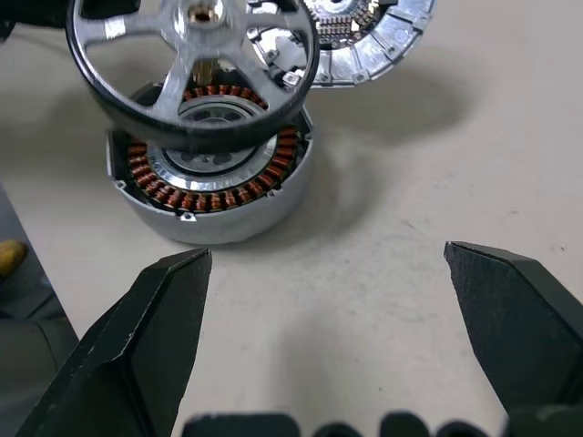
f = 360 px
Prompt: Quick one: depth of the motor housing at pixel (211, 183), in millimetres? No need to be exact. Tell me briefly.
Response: It's 148 mm away.

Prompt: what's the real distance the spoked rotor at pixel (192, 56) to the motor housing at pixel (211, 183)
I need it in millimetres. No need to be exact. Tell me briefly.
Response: approx 48 mm

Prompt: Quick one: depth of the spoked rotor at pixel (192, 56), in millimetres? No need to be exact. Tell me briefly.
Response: Approximately 122 mm.

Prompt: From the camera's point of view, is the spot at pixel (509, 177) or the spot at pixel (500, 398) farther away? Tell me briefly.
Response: The spot at pixel (509, 177), it's more distant.

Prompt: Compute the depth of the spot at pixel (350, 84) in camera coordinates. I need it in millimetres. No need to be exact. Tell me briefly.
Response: It's about 162 mm away.

